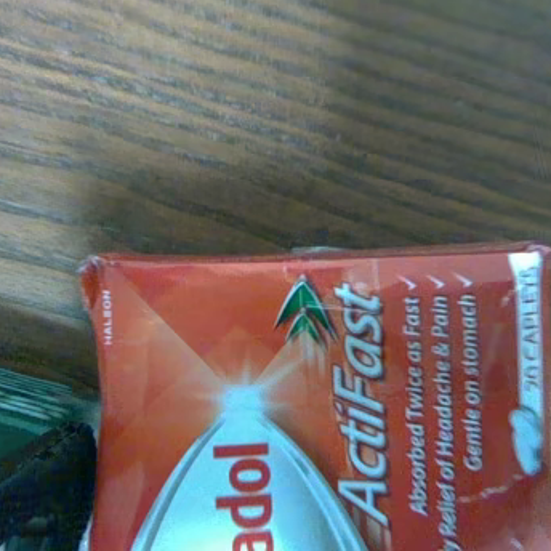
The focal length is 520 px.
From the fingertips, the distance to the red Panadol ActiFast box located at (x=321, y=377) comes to 1.7 centimeters.
